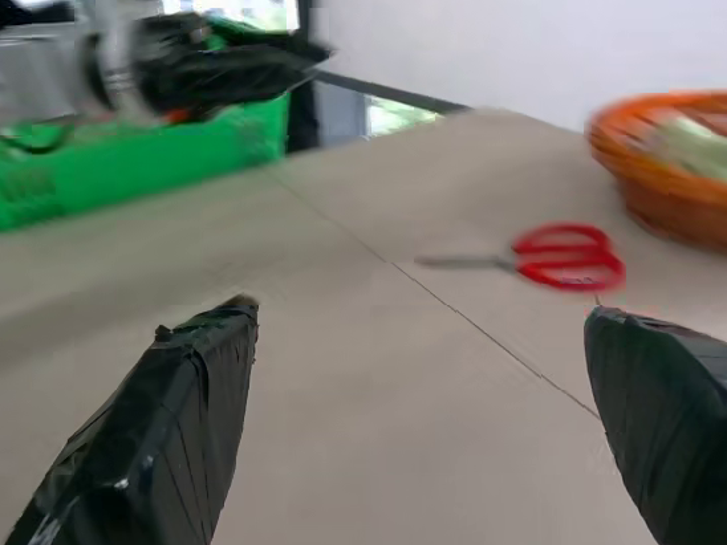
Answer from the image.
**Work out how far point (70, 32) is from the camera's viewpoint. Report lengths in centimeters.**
31.2 cm

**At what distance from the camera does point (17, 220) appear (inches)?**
22.0 in

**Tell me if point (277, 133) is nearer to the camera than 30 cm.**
no

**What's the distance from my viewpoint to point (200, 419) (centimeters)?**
7.0 cm

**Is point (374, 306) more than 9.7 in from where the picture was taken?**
yes

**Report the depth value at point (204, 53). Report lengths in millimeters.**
315 mm

